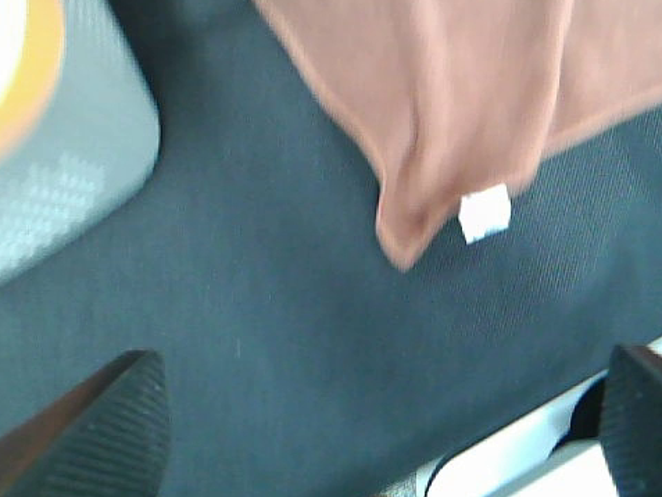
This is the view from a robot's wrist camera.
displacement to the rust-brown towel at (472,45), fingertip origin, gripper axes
57 mm to the right, 23 mm up, 316 mm forward

